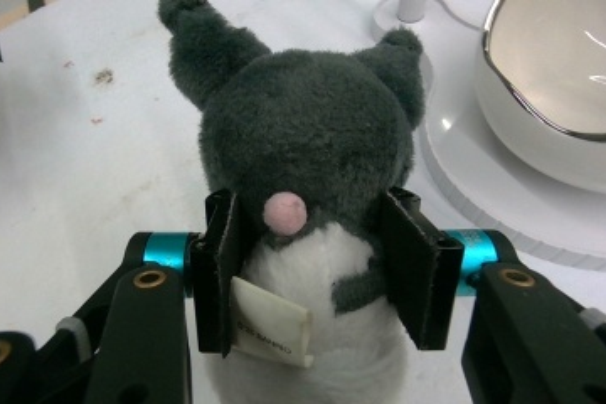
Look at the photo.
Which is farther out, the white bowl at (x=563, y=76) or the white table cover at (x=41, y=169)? The white table cover.
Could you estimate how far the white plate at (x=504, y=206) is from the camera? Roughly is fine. 8 inches.
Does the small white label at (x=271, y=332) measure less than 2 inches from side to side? Yes.
